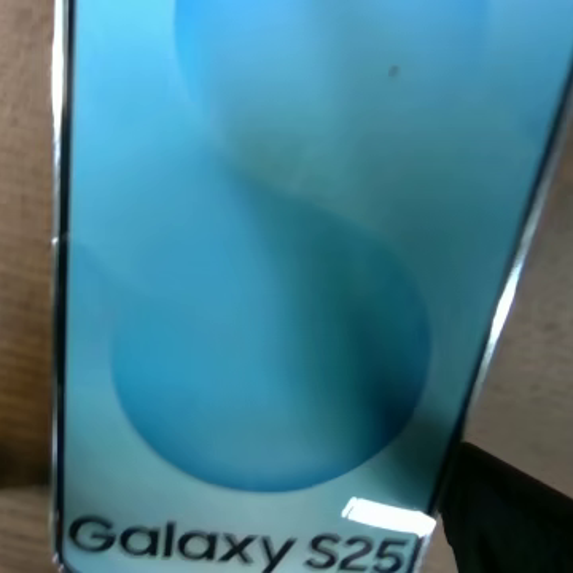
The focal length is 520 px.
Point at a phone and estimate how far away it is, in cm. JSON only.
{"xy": [307, 142], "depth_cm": 6.9}
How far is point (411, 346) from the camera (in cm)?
7.9
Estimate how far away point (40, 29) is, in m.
0.075
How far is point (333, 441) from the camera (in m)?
0.084
